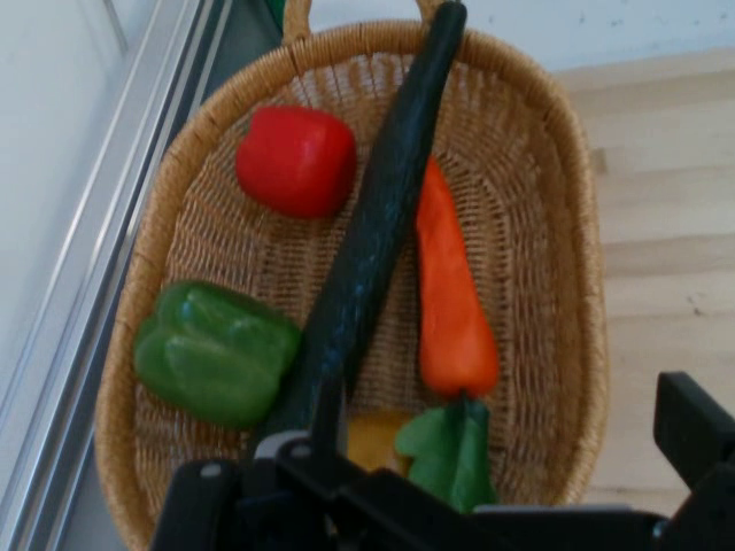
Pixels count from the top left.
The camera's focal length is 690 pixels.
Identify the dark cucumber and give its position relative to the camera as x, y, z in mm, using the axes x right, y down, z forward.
[3, -22, 395]
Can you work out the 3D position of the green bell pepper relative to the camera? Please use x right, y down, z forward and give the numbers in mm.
[-80, 40, 363]
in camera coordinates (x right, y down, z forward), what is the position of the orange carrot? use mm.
[46, 16, 383]
